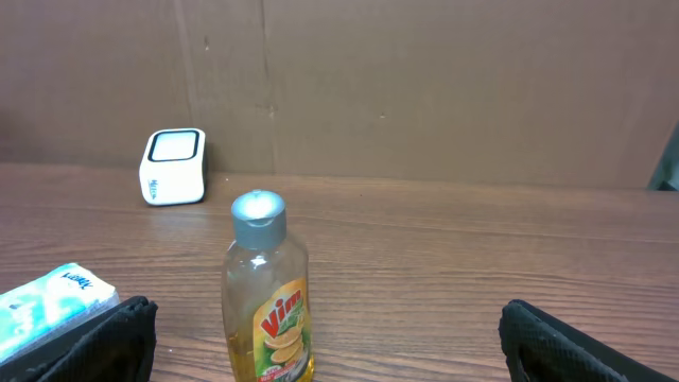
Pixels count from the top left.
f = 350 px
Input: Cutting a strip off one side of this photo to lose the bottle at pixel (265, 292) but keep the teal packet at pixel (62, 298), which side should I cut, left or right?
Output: right
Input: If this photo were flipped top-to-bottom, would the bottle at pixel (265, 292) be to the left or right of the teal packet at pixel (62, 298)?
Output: right
